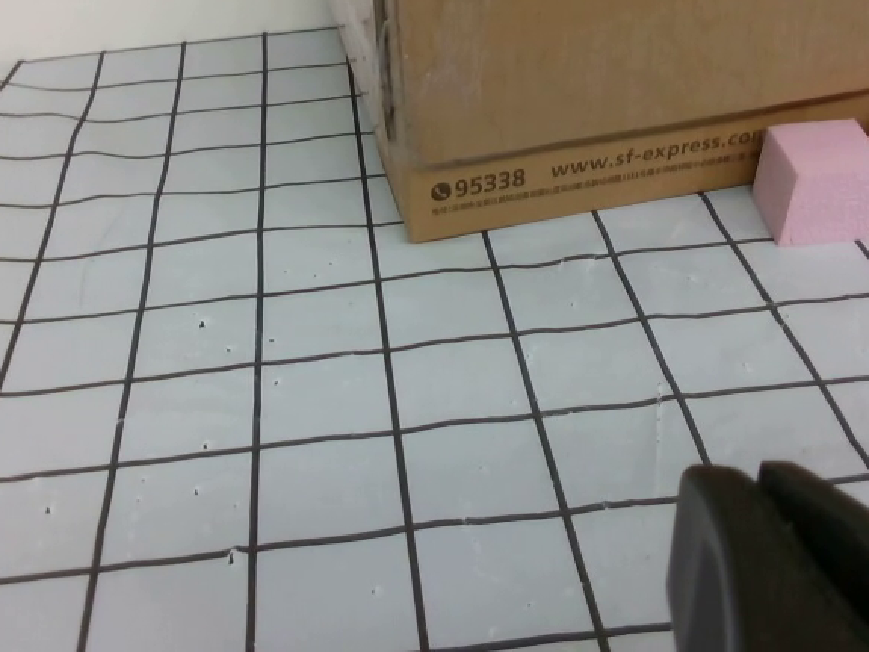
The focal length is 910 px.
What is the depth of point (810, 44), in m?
0.358
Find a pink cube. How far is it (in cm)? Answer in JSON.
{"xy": [821, 182], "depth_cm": 35.6}
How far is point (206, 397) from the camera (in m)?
0.347
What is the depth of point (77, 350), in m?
0.372
